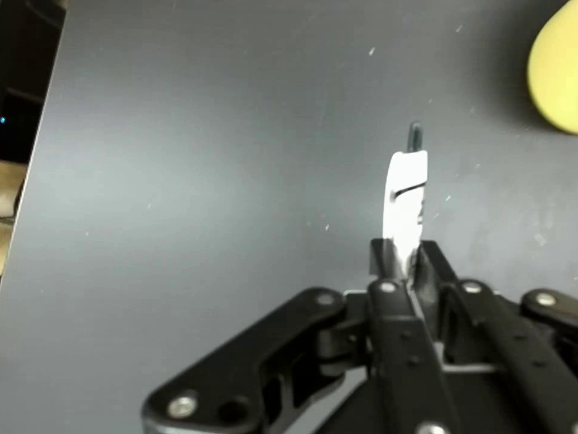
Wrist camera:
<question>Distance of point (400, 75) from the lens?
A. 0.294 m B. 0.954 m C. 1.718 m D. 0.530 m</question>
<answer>A</answer>
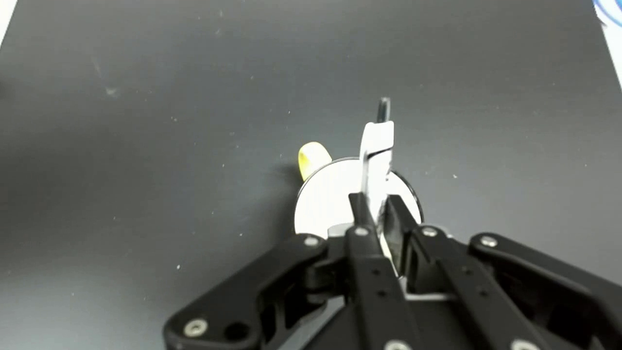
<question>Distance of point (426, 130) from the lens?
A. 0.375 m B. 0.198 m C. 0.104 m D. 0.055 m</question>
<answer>A</answer>
